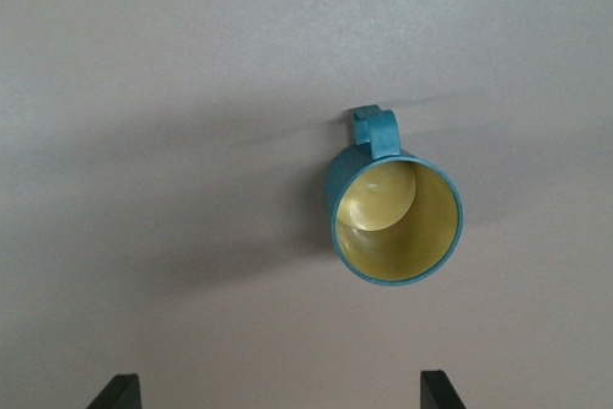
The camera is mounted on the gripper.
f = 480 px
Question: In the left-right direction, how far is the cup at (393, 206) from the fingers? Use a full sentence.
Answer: The lateral move that lines the hand up with the cup at (393, 206) is 77 millimetres to the right.

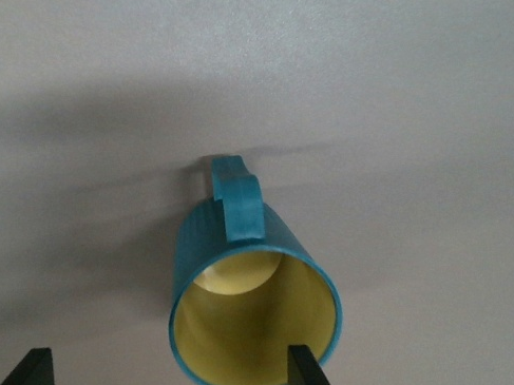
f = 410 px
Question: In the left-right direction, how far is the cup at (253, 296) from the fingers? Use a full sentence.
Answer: The lateral move that lines the hand up with the cup at (253, 296) is 49 millimetres to the right.

